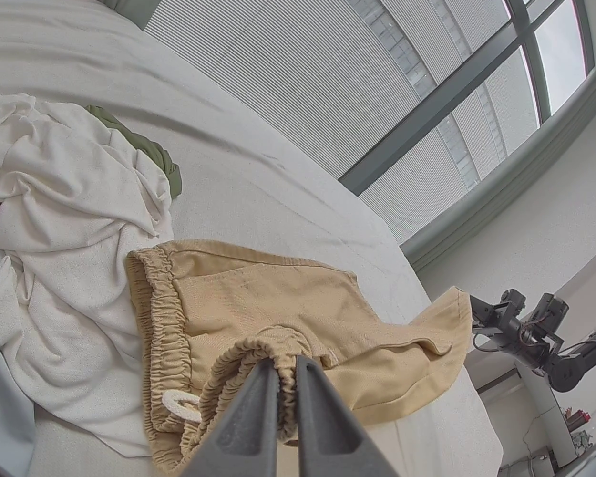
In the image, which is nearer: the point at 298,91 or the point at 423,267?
the point at 298,91

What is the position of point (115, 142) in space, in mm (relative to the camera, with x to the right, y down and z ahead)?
(-192, -101, 210)

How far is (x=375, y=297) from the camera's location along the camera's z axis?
0.591m

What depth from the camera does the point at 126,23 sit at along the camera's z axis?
1.823 feet

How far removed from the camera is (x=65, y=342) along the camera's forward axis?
0.107 meters

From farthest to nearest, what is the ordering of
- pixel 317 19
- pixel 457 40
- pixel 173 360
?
1. pixel 457 40
2. pixel 317 19
3. pixel 173 360

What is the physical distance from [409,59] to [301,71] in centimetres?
60.2

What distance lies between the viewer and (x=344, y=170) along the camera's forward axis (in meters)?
1.474

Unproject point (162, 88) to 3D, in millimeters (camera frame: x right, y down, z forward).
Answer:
(-301, -339, 450)

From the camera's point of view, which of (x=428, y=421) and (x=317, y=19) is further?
(x=317, y=19)

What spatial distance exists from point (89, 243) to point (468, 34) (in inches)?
72.42

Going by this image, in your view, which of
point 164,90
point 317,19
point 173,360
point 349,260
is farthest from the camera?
point 317,19

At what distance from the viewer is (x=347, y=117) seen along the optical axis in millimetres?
1238

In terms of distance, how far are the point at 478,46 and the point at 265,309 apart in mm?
1834

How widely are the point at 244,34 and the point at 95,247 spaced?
1.140 m

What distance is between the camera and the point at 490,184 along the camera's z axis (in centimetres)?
147.8

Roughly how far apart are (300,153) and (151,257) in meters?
0.969

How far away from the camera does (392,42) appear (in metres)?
0.989

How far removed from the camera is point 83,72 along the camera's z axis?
0.269m

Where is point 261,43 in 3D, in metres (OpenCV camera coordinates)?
(-0.150, -0.859, 0.898)

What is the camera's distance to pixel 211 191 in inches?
14.32

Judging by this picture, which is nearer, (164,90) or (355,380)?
(355,380)

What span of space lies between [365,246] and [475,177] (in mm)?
1370
